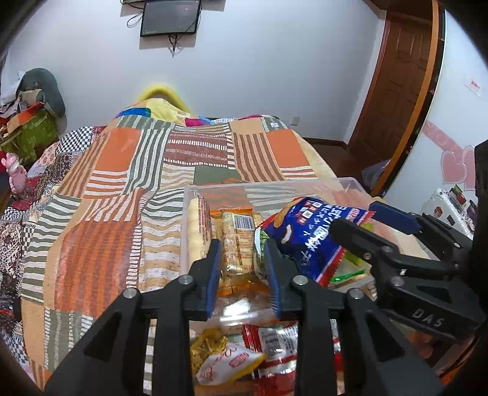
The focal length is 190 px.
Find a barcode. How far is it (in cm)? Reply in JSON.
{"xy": [241, 221], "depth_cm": 20.9}
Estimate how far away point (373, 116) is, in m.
1.56
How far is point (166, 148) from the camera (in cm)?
46.4
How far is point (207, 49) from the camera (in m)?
1.03
